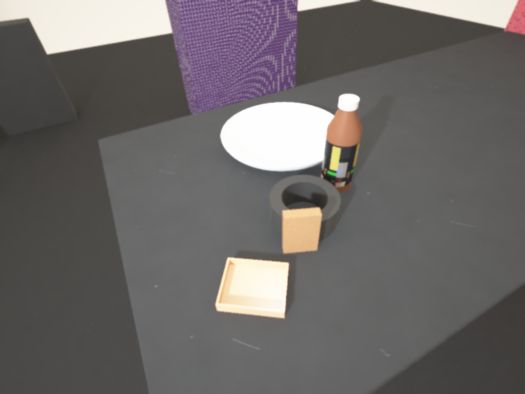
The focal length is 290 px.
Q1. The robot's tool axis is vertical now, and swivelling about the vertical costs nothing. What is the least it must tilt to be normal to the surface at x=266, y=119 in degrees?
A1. 27

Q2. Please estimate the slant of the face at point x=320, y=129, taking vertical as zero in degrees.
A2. 65

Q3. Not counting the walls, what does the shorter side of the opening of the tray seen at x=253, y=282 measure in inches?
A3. 2.7

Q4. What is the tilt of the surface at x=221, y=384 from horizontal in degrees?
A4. 0

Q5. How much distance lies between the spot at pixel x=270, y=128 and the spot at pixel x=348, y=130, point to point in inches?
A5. 11.5

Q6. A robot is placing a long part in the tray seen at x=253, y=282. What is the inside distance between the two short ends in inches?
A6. 3.3

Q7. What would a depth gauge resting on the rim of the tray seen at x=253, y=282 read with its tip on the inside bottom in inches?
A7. 0.5

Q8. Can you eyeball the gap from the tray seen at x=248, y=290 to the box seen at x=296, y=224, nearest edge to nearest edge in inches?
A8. 1.1

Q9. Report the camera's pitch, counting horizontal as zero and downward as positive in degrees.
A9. 43

